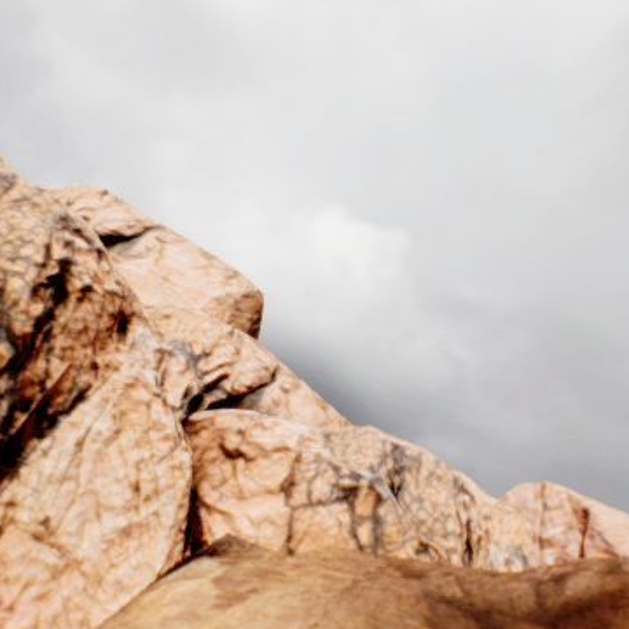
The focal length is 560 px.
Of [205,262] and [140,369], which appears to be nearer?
[140,369]

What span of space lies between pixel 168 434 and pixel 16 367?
30.1 ft

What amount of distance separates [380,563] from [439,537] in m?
31.1

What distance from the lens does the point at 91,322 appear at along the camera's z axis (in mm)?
27745

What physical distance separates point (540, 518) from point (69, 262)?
43274 mm

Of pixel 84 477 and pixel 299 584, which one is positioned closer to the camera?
pixel 299 584

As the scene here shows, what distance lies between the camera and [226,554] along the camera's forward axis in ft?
17.4

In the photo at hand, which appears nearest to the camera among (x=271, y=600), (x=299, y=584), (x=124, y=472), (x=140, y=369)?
(x=271, y=600)

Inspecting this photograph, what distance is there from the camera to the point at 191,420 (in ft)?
112

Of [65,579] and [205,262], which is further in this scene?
[205,262]

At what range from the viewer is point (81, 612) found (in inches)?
962

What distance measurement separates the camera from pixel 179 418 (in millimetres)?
33817

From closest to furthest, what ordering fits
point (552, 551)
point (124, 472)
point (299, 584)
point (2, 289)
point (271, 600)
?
point (271, 600), point (299, 584), point (2, 289), point (124, 472), point (552, 551)

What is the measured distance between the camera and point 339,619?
4.40 m

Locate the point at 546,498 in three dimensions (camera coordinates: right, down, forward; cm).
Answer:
(2071, 1629, 4993)

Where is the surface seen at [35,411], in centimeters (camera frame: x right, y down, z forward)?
(-1210, 415, 2521)

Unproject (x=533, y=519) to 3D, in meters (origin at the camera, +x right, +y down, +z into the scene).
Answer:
(19.24, 17.80, 49.10)

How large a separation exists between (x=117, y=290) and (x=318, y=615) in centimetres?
2752

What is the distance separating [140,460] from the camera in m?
29.0

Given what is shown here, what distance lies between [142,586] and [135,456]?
5.83 metres

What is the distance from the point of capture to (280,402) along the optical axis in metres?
39.6

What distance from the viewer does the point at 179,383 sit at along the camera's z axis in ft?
112

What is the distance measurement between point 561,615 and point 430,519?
32.2 meters
